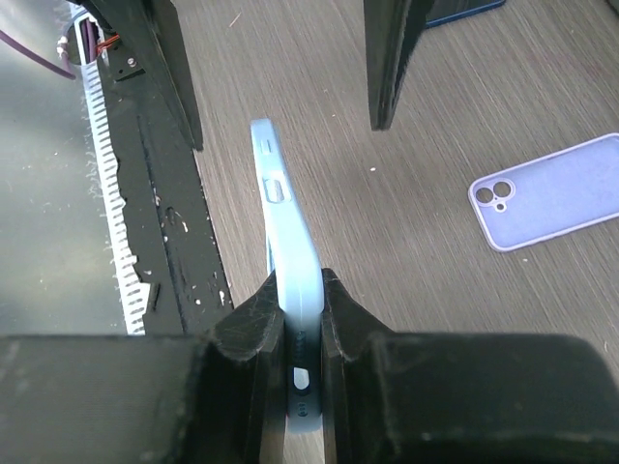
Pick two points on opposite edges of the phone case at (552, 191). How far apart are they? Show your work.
Actual size ≈ 7.8 cm
Opposite edges: (541, 158), (566, 233)
Size in pixels = sqrt((566 - 541)^2 + (233 - 158)^2) = 79 px
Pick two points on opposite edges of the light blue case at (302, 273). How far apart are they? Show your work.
Actual size ≈ 1.2 cm
Opposite edges: (275, 277), (321, 271)
Size in pixels = sqrt((321 - 275)^2 + (277 - 271)^2) = 46 px
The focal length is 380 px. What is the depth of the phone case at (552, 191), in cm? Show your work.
Distance = focal length * actual size / size in pixels = 380 * 7.8 / 79 = 37.5 cm
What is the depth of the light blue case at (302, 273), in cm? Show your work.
Distance = focal length * actual size / size in pixels = 380 * 1.2 / 46 = 9.9 cm
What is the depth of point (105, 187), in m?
0.470
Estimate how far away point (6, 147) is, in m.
0.521
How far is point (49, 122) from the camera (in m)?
0.515
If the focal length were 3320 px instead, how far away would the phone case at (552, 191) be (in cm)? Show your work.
Distance = focal length * actual size / size in pixels = 3320 * 7.8 / 79 = 327.8 cm
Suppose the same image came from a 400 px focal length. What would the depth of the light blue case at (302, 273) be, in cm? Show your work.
Distance = focal length * actual size / size in pixels = 400 * 1.2 / 46 = 10.4 cm
